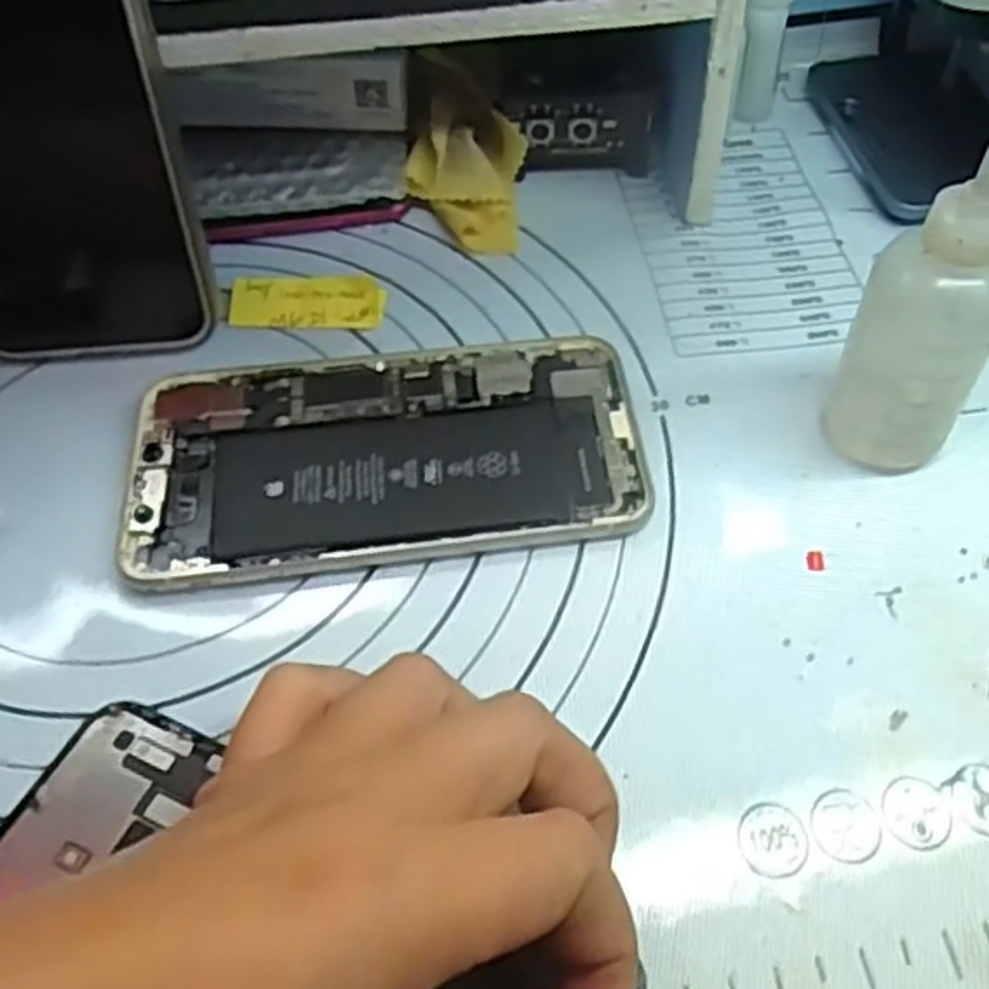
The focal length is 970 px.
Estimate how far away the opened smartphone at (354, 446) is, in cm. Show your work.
Opposite edges: (126, 491), (640, 436)
True size across the view ~ 15.6 cm
Apparent size = sqrt((640 - 126)**2 + (491 - 436)**2) = 517 px
Distance from the camera = focal length * true size / apparent size = 970 * 15.6 / 517 = 29.3 cm
